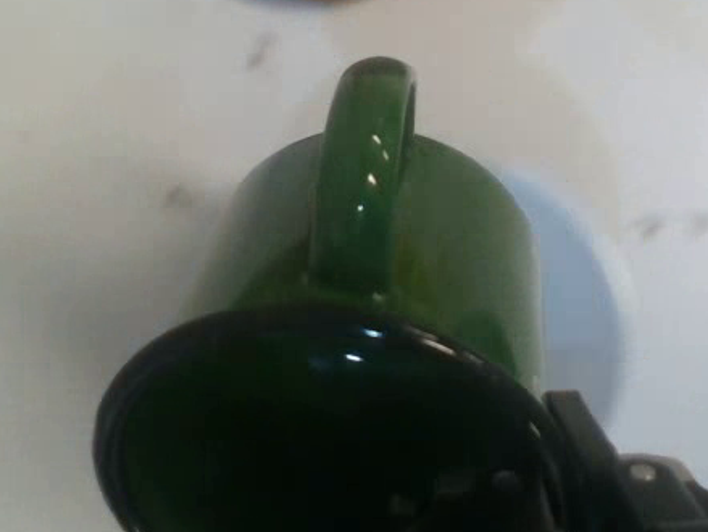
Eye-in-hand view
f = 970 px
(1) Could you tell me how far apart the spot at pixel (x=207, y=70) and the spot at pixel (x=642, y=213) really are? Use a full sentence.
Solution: The direct distance between the spot at pixel (x=207, y=70) and the spot at pixel (x=642, y=213) works out to 19cm.
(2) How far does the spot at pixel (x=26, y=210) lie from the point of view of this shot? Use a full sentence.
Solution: From the look of it, the spot at pixel (x=26, y=210) is 42cm from the camera.
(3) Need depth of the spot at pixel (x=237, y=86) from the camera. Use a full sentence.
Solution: Seen from the camera, the spot at pixel (x=237, y=86) lies at a depth of 41cm.
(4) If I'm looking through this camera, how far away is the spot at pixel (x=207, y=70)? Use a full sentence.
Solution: In camera coordinates, the spot at pixel (x=207, y=70) has a depth of 41cm.
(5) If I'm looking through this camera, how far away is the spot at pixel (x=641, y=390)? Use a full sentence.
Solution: The spot at pixel (x=641, y=390) lies at roughly 39cm from the camera.
